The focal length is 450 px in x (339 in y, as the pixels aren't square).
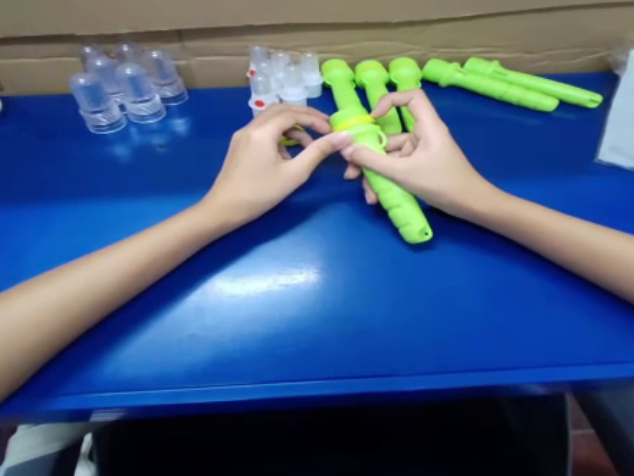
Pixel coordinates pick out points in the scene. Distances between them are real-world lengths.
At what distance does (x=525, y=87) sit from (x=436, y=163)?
22.2 centimetres

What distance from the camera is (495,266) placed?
331 millimetres

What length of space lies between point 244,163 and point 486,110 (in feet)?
0.953

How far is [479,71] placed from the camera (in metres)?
0.449

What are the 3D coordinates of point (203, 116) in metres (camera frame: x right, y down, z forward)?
(-0.133, -0.185, 0.499)

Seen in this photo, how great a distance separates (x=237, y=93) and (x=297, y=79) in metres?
0.104

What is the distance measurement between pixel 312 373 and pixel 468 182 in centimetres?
19.0

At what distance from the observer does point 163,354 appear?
29.2 centimetres

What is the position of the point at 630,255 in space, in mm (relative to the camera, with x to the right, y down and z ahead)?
(187, 11, 291)

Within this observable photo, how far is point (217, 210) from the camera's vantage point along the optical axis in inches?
12.09

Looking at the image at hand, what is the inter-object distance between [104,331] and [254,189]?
0.480 feet

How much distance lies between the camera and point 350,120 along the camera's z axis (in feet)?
1.110

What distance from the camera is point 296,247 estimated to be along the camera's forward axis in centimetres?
34.2

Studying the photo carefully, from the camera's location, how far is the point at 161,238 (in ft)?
0.951

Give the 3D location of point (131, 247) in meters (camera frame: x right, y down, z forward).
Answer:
(-0.114, 0.007, 0.283)

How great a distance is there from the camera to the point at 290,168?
31.9 cm

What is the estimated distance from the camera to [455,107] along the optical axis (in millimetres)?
461
